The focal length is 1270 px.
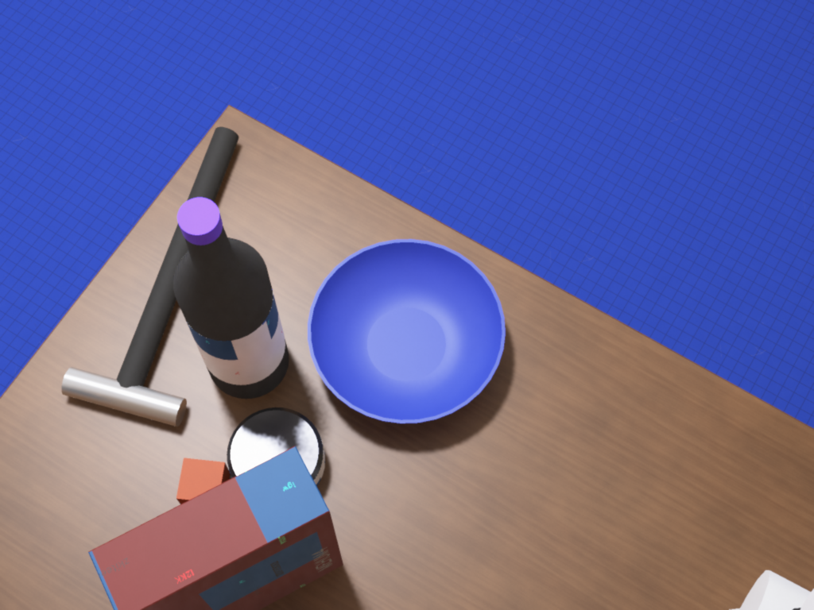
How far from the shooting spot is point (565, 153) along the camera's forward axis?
230.4cm

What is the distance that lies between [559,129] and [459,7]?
0.322 metres

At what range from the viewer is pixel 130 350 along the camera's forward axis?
1.160 meters

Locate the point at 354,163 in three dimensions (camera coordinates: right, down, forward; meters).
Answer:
(-0.094, -0.257, 2.297)

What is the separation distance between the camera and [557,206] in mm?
2263

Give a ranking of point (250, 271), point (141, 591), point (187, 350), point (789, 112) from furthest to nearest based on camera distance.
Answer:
point (789, 112)
point (187, 350)
point (250, 271)
point (141, 591)

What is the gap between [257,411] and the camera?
1.128 metres

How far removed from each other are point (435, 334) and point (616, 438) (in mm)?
192

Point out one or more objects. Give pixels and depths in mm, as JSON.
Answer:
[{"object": "cube", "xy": [199, 477], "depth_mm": 1101}, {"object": "box", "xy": [226, 545], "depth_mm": 911}]

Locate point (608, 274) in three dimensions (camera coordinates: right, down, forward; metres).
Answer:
(0.352, -0.053, 2.212)

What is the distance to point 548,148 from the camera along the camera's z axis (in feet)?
7.573

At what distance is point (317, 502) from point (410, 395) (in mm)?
255

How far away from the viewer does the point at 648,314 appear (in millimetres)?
2183

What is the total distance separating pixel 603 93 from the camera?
7.718ft

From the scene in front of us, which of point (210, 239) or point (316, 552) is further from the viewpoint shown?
point (316, 552)

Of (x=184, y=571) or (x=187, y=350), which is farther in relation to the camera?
(x=187, y=350)

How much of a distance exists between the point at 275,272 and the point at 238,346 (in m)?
0.184

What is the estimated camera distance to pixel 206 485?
3.603ft
